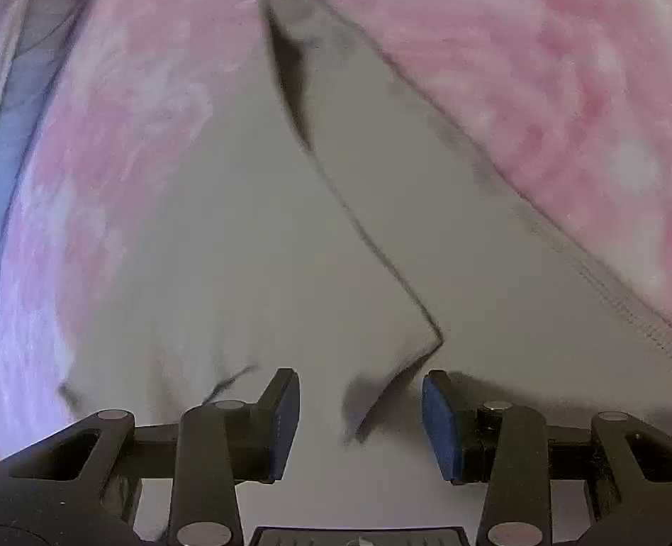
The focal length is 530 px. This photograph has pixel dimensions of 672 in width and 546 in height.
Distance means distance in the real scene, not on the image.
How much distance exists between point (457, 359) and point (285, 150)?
11.3cm

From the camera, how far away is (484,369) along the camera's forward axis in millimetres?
144

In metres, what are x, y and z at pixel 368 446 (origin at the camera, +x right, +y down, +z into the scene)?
(0.010, 0.053, 0.155)

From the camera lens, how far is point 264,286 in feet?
0.685

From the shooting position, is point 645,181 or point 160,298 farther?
point 160,298

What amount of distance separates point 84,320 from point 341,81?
0.931 ft

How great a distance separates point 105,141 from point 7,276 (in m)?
0.316

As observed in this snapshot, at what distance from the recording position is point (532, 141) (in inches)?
5.50

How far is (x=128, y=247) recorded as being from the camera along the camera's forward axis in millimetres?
319

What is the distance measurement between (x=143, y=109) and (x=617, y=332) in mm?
309

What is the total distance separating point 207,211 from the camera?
25.1 cm

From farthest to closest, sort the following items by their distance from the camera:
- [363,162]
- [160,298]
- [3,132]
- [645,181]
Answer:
[3,132] → [160,298] → [363,162] → [645,181]

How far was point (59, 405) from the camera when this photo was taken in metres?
0.415

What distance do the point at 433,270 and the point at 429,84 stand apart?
63 millimetres

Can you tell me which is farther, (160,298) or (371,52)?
(160,298)

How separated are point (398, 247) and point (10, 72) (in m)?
0.510

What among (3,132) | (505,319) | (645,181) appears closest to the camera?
(645,181)

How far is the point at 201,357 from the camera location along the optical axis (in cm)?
23.4

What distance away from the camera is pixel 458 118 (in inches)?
6.24

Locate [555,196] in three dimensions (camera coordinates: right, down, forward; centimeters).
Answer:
(6.0, -2.1, 13.4)

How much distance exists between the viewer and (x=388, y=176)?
0.175 meters

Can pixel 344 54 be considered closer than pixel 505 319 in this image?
No

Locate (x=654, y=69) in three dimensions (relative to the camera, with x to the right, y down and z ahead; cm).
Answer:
(8.5, -5.4, 11.3)
